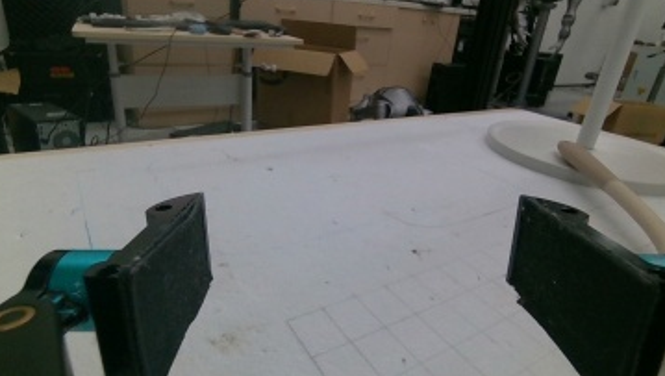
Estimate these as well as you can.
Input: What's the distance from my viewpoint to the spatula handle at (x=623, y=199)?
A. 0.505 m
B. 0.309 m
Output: B.
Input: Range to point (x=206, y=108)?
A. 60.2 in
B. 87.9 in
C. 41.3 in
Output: B.
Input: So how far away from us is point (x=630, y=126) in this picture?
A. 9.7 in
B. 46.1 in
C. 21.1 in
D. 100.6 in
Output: D.
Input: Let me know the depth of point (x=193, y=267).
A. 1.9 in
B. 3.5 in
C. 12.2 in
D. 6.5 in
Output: B.
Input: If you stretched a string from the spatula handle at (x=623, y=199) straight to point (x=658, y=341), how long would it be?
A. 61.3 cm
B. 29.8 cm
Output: B.
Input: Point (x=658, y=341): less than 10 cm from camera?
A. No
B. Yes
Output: B.
